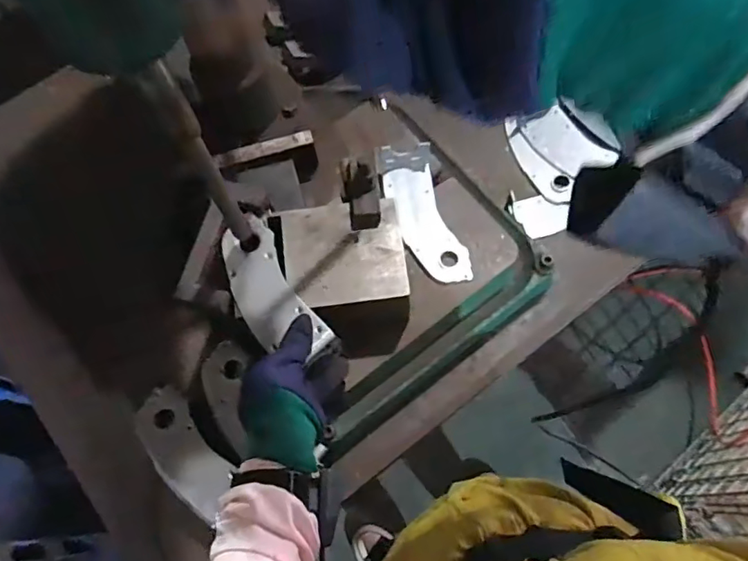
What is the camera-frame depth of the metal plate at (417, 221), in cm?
64.9
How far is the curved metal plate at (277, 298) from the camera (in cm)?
55.0
